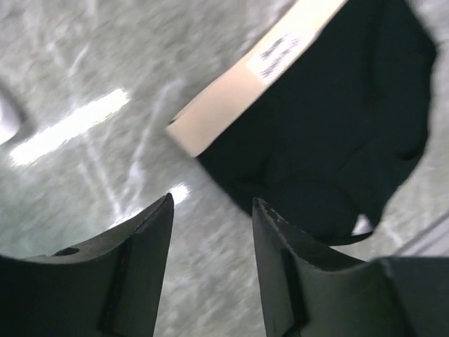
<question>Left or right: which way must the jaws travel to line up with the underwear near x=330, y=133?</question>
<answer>Right.</answer>
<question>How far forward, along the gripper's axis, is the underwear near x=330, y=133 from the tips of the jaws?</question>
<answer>About 129 millimetres.</answer>
